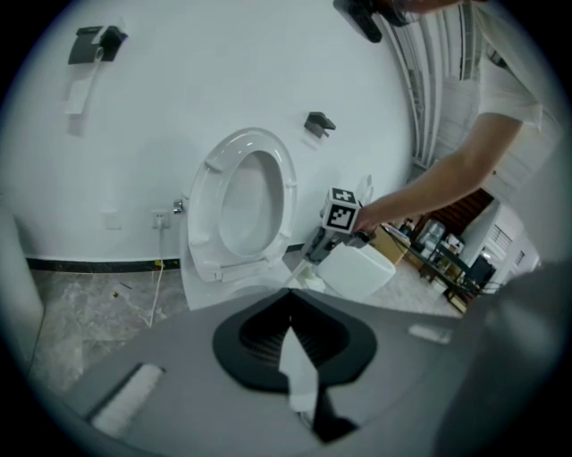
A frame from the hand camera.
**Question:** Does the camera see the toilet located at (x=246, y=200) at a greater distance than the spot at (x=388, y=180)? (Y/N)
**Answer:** N

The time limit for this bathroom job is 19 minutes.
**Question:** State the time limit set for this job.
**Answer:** 19 minutes

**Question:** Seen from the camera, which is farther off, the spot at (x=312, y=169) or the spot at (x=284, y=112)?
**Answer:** The spot at (x=312, y=169)

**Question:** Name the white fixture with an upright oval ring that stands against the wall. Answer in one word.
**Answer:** Toilet

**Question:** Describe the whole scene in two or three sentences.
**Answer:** A wide fisheye view shows a white toilet with its seat up against a white wall, above a grey floor. A person's arm reaches in from the right, holding a device topped with a black-and-white marker cube. Part of a grey gripper fills the bottom of the view, and a cluttered table stands in the background on the right.

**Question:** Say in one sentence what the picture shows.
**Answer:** A person reaches in beside a white toilet with a handheld device bearing a black-and-white marker cube, seen through a fisheye camera.

